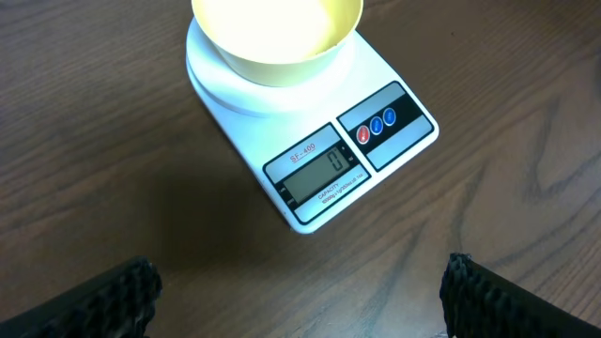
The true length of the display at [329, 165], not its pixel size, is two inches.
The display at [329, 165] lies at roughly nine inches from the camera.
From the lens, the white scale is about ten inches away.
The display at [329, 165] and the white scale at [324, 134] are one inch apart.
